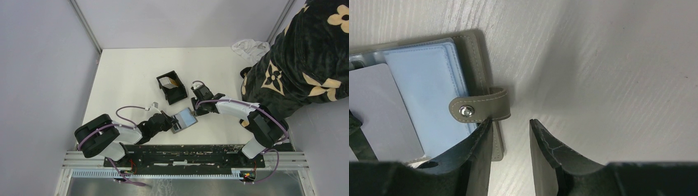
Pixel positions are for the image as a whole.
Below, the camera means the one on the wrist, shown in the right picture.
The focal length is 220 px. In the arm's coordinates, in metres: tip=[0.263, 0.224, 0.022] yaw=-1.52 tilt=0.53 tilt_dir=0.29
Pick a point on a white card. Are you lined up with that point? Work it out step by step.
White card: at (376, 102)
Where the gripper would land: (512, 116)
Gap right in the picture ~ -0.100 m
Gap up in the picture ~ 0.010 m
Picture right, in the arm's axes = (cos(yaw), sin(yaw)) = (cos(-1.52), sin(-1.52)) = (0.051, -0.999)
Picture up, in the arm's axes = (-sin(yaw), cos(yaw)) = (0.999, 0.051)
Move = gap right * picture right + gap up * picture up = -0.100 * (0.051, -0.999) + 0.010 * (0.999, 0.051) = (0.005, 0.100) m
New position = tip + move = (0.263, 0.224) + (0.005, 0.100) = (0.268, 0.324) m
Distance to move = sqrt(0.005**2 + 0.100**2) = 0.100 m
Lined up (within 0.02 m)? 0.100 >= 0.02, so no
